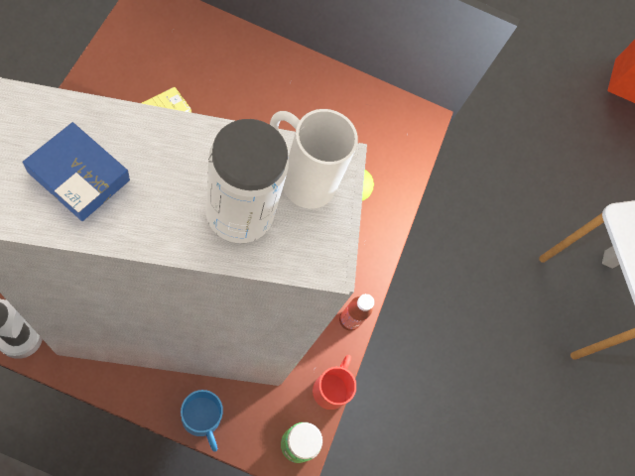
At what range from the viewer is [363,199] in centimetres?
150.1

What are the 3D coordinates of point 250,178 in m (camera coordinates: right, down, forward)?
(-0.062, -0.055, 0.616)

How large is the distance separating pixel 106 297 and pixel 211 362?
1.219ft

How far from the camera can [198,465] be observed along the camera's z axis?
2101mm

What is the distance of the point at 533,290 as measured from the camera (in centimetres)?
253.2

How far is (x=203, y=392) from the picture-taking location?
1247 mm

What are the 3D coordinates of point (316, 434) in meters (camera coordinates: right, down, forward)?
(-0.003, 0.364, 1.234)

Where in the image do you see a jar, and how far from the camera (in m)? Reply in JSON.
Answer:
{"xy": [245, 179], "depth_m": 0.614}

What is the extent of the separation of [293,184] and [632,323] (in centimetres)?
221.7

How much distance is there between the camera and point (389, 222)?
5.012 ft

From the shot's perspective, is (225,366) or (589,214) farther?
(589,214)

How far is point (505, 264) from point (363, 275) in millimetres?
1244

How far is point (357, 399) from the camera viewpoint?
7.432ft

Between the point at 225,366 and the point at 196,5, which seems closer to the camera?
the point at 225,366

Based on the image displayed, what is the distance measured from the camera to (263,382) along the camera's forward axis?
133.1 cm

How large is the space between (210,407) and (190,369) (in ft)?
0.292

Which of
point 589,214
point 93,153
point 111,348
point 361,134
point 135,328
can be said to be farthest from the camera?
point 589,214

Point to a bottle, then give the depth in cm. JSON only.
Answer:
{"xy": [356, 312], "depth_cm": 131.7}

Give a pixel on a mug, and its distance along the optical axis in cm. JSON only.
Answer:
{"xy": [334, 386], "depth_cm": 136.6}

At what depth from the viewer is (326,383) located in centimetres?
136.5

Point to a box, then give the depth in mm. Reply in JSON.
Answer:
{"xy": [76, 171], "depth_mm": 718}
